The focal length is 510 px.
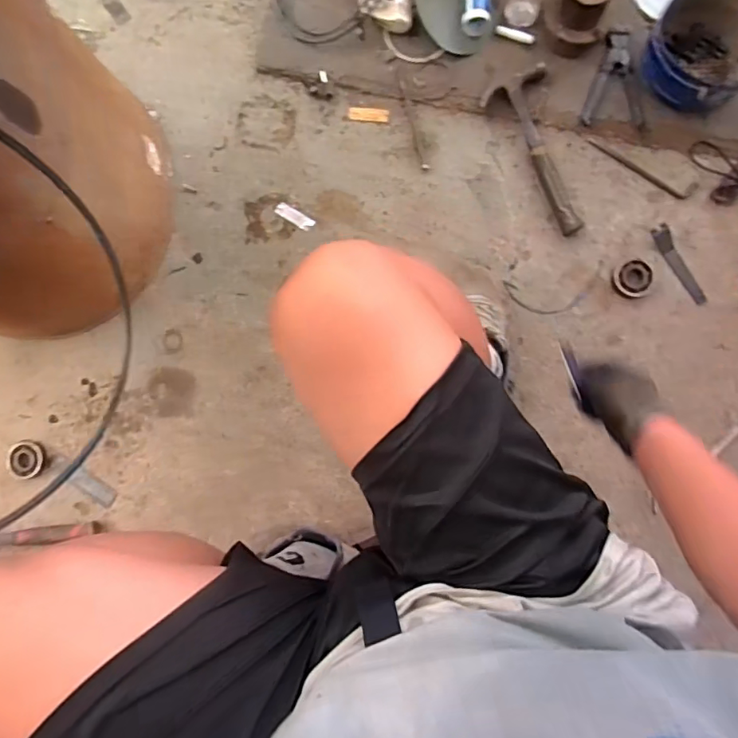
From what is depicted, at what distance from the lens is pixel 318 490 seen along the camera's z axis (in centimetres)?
96.4

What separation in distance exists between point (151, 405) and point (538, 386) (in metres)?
0.76

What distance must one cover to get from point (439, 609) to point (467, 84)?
1004mm

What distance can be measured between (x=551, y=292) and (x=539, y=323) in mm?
68

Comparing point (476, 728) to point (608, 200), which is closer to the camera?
point (476, 728)

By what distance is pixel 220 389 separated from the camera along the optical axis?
1.01 m

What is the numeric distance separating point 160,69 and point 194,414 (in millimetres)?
768

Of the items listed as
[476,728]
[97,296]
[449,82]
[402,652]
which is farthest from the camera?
[449,82]

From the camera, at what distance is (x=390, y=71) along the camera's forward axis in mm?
1059

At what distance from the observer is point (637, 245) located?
99.7 centimetres

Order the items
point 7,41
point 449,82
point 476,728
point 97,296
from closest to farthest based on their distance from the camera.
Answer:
point 476,728
point 7,41
point 97,296
point 449,82

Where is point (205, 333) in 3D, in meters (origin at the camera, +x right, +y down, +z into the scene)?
(-0.328, -0.071, 1.020)

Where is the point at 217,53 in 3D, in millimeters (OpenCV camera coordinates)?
(-334, -693, 1118)

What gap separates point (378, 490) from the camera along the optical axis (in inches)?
17.49

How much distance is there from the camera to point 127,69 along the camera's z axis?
3.702 ft

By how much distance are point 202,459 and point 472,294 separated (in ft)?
1.97

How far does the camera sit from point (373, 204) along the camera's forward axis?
1029 mm

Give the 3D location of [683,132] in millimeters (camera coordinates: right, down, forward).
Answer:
(623, -468, 1008)

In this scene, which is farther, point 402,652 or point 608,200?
point 608,200

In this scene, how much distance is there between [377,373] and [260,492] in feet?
2.17

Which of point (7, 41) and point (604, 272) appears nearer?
point (7, 41)

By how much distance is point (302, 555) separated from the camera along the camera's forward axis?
76.4cm

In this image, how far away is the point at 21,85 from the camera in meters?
0.66
